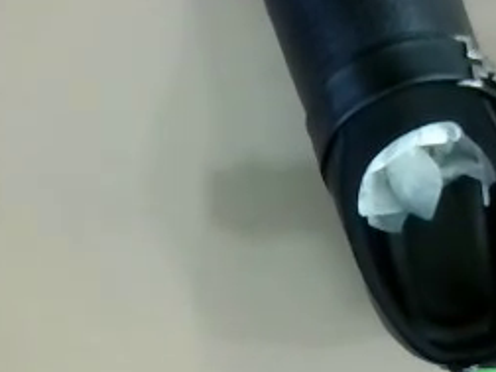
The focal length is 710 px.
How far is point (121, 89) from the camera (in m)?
0.360
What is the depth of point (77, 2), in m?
0.353
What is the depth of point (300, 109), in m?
0.353
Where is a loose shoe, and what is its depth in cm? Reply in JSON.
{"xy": [386, 95], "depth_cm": 26.5}
